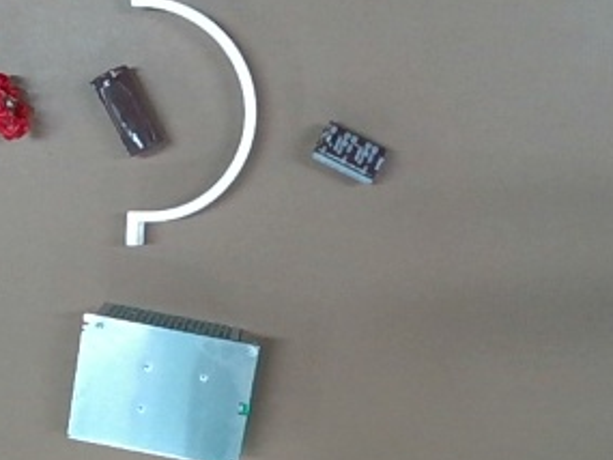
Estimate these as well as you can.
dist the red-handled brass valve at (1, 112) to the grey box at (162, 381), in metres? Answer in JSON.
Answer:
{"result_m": 0.225}
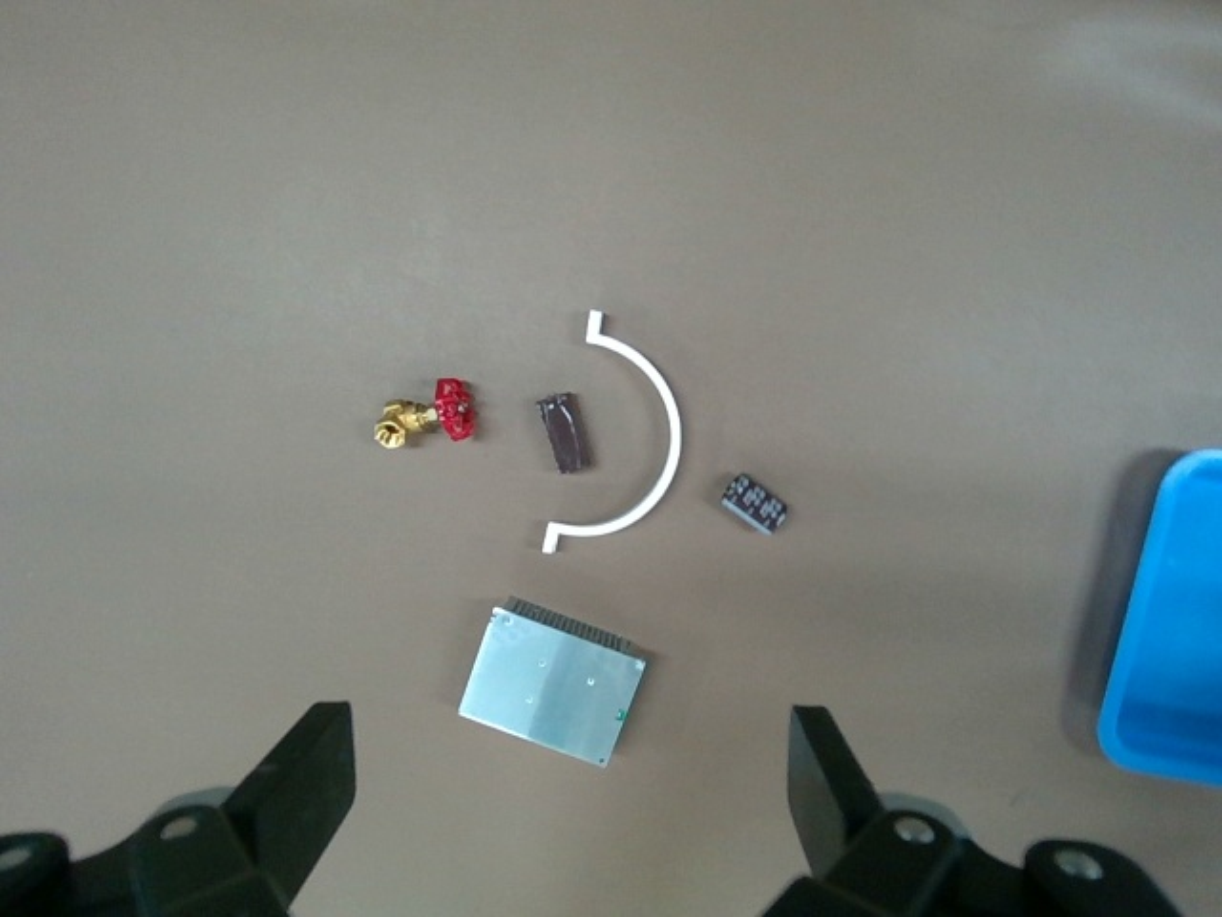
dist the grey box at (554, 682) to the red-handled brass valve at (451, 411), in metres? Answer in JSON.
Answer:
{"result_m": 0.233}
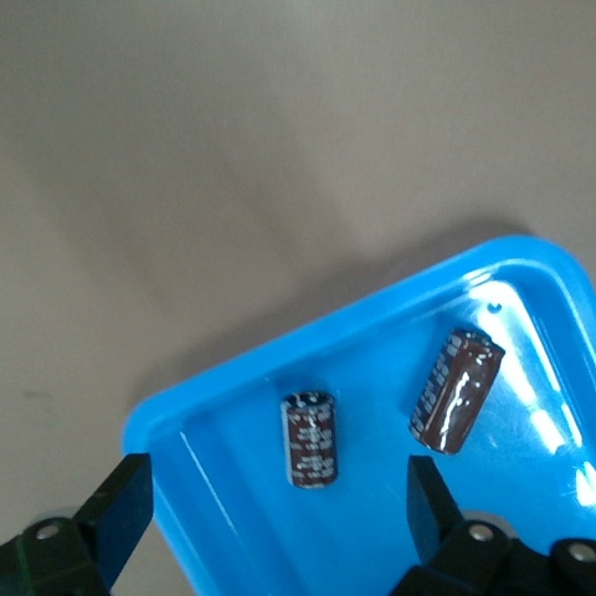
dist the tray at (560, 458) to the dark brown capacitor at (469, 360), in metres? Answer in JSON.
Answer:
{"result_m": 0.089}
